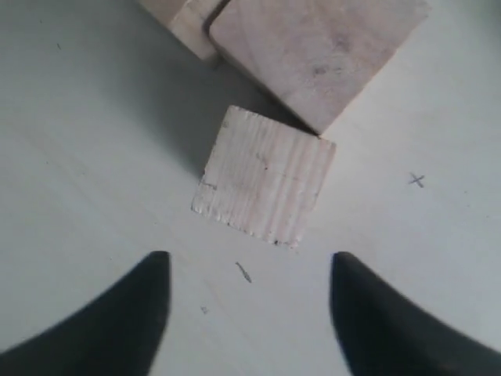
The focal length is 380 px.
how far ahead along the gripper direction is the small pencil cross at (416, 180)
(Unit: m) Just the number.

0.086

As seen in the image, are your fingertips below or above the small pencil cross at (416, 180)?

below

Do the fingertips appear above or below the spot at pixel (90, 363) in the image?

above

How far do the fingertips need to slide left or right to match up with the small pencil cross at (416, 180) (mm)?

right: 86

